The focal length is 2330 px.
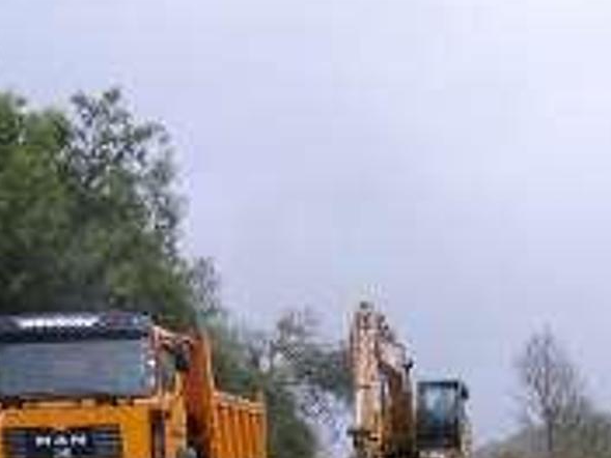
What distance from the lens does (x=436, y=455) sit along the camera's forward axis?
179ft

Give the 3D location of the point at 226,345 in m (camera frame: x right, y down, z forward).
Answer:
(-2.35, 3.47, 69.35)

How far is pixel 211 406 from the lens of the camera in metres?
35.4

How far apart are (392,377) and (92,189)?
16118 mm

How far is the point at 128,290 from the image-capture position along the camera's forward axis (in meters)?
56.4

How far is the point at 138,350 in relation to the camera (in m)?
31.3

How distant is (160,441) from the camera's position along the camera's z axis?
31947mm

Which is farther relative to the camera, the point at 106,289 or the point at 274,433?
the point at 274,433

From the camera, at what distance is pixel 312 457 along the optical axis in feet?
236

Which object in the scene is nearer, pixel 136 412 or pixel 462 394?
pixel 136 412

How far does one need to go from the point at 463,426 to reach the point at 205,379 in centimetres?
2093

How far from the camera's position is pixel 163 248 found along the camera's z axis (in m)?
68.9

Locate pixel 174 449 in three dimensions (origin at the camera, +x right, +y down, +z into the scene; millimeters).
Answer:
(-1823, 3075, 32479)

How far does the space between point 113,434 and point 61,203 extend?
23.1 meters

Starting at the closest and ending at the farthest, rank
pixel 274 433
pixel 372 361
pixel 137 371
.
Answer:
pixel 137 371 → pixel 372 361 → pixel 274 433

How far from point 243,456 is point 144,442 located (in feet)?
24.9

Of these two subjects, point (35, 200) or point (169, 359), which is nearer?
point (169, 359)

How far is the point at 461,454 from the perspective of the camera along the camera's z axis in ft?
180

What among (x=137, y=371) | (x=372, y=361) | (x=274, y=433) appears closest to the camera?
(x=137, y=371)

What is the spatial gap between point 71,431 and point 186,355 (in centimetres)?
280

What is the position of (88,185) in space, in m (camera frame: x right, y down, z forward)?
(-6.19, -1.23, 66.52)

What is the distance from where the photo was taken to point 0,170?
49.8 metres

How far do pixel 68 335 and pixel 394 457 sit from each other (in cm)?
2250
